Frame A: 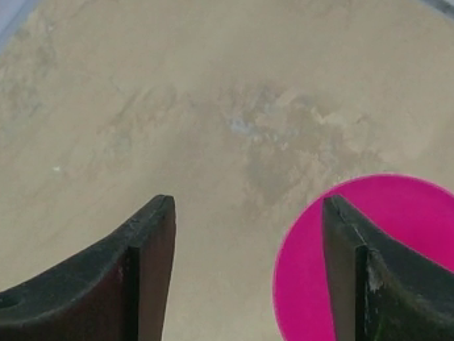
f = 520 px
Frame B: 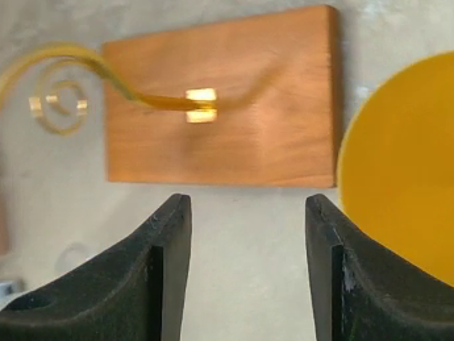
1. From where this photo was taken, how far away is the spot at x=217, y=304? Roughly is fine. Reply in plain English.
The spot at x=217, y=304 sits 423 mm from the camera.
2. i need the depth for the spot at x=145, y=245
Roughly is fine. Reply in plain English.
The spot at x=145, y=245 sits 105 mm from the camera.
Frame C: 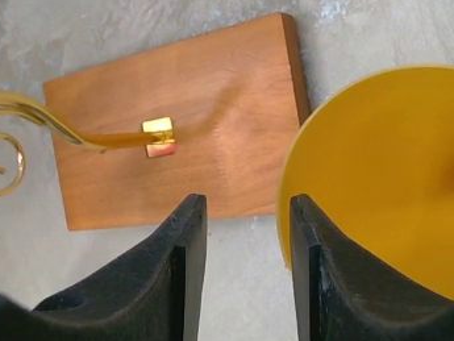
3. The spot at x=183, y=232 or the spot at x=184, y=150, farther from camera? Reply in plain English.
Of the spot at x=183, y=232 and the spot at x=184, y=150, the more remote from the camera is the spot at x=184, y=150.
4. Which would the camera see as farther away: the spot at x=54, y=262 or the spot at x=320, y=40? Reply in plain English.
Of the spot at x=54, y=262 and the spot at x=320, y=40, the one with the larger depth is the spot at x=54, y=262.
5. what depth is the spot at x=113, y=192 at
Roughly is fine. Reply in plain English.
From the lens, the spot at x=113, y=192 is about 387 mm away.
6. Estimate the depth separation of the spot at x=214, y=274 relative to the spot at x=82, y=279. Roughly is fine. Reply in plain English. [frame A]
How much farther the spot at x=214, y=274 is than the spot at x=82, y=279 from the camera: 298 mm.
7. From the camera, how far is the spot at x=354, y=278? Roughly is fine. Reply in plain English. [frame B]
From the lens, the spot at x=354, y=278 is about 86 mm away.
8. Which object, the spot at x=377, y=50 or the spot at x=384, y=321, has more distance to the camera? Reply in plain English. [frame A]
Between the spot at x=377, y=50 and the spot at x=384, y=321, the one lying at greater depth is the spot at x=377, y=50.
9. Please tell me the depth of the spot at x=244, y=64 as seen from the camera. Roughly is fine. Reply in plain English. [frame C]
The distance from the camera to the spot at x=244, y=64 is 317 mm.
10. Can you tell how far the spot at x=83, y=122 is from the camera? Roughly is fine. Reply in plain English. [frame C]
From where the picture was taken, the spot at x=83, y=122 is about 393 mm away.
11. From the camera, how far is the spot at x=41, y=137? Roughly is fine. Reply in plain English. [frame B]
The z-distance from the camera to the spot at x=41, y=137 is 534 mm.
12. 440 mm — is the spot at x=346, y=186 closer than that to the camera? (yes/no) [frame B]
Yes.
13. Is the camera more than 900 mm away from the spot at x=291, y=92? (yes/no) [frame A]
No.
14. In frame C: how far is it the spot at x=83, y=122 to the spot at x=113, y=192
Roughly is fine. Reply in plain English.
In the real scene, the spot at x=83, y=122 and the spot at x=113, y=192 are separated by 58 mm, point to point.
